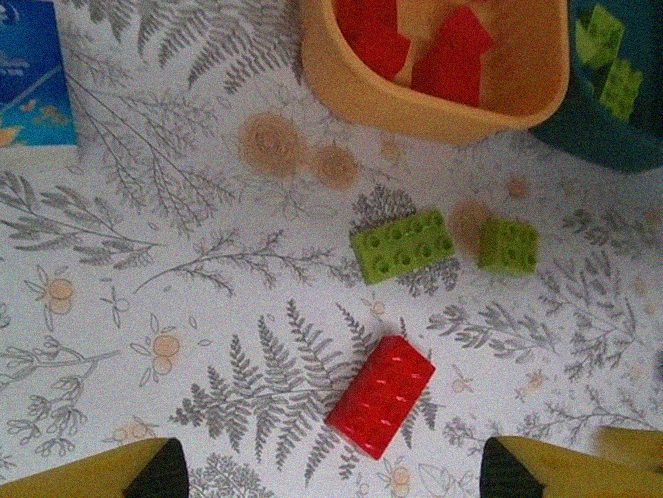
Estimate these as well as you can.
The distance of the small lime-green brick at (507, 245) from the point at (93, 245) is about 9.8 inches.
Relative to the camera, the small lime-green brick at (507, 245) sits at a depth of 13.2 inches.
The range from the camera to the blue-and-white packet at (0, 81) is 9.1 inches.
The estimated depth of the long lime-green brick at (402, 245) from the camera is 12.4 inches.
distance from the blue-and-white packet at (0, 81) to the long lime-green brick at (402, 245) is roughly 8.8 inches
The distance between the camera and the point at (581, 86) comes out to 12.6 inches.
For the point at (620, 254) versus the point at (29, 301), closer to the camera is the point at (29, 301).
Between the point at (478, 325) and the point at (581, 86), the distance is 6.3 inches.
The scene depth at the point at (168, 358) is 10.3 inches.
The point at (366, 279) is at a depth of 12.1 inches.
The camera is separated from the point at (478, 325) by 13.3 inches.
